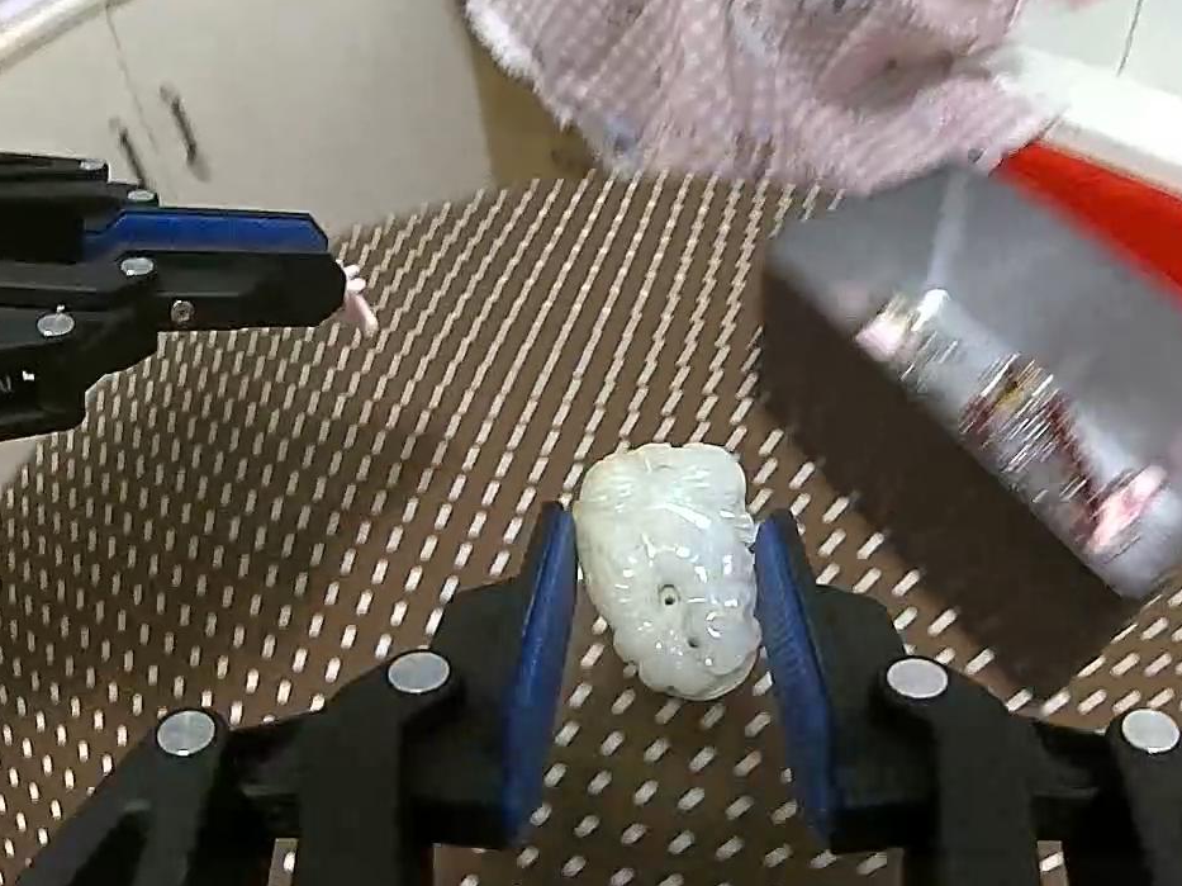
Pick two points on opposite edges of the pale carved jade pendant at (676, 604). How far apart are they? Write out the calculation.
Actual span ≈ 4.3 cm
Opposite edges: (649, 443), (692, 700)
Span in the image = √((692 - 649)² + (700 - 443)²) = 261 px
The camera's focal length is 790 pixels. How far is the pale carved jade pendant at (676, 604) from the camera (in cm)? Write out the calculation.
Depth = focal length · actual span / span in the image = 790 · 4.3 / 261 = 13.0 cm
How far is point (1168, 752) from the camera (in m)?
0.06
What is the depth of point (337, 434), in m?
0.26
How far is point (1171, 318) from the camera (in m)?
0.20
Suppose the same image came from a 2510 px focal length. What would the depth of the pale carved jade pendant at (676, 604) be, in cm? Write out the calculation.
Depth = focal length · actual span / span in the image = 2510 · 4.3 / 261 = 41.4 cm
